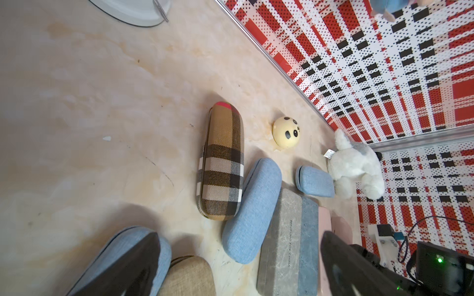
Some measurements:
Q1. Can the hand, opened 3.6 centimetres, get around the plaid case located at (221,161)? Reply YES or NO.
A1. NO

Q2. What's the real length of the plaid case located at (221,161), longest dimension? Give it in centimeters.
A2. 15.2 centimetres

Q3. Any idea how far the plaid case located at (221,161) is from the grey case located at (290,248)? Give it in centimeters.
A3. 19.3 centimetres

